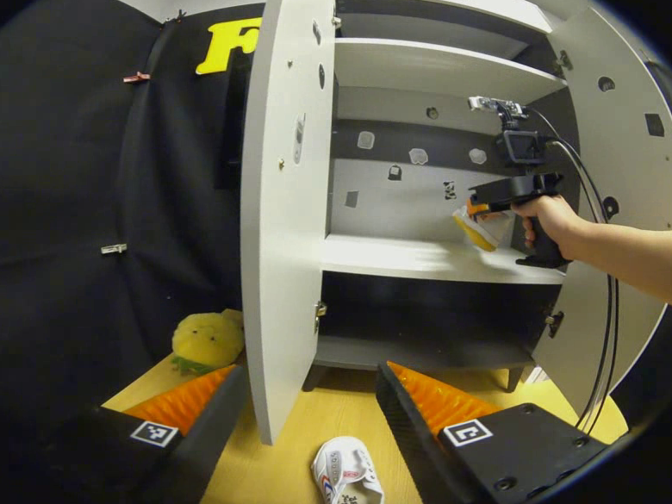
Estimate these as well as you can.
From the viewpoint of this shot, is the spot at pixel <370, 126> under 140 cm away?
Answer:
Yes
Less than 10 cm between the lens and the spot at pixel <311, 277>?
Answer:
No
Does the camera see the spot at pixel <261, 52> from a shorter distance than the spot at pixel <320, 108>?
Answer:
Yes
Does the spot at pixel <85, 284> sit beyond the 30 cm mark from the camera?
Answer:
Yes
i need the depth for the spot at pixel <386, 127>
Tell me briefly.
Answer:
Looks like 62.2 cm.
